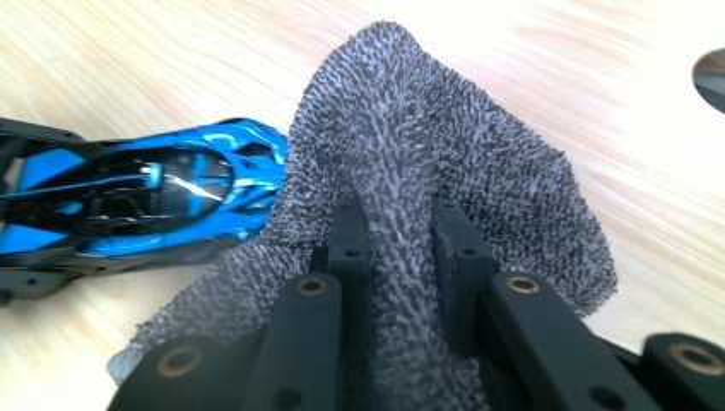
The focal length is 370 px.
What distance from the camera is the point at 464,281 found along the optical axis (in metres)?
0.07

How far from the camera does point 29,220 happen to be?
0.17m

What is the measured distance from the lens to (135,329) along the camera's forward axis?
17.1 cm

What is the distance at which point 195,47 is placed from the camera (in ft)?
0.80

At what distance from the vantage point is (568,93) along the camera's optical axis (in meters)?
0.20

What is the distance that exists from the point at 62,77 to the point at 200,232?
0.592 feet

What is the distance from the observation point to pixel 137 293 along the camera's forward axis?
178 millimetres

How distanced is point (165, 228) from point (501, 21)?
21.7 centimetres

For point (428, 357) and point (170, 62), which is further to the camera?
point (170, 62)

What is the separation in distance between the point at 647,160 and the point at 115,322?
0.866 ft

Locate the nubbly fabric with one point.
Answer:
(428, 172)

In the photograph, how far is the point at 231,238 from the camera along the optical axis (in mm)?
162

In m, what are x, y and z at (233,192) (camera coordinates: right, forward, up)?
(-0.059, 0.169, 0.006)

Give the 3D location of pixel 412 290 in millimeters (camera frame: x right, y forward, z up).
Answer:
(10, 75, -17)

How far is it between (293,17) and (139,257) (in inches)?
6.88

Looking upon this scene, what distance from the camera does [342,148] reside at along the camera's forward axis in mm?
90

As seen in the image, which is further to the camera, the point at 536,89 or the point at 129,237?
the point at 536,89

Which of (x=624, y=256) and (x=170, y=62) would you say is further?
(x=170, y=62)
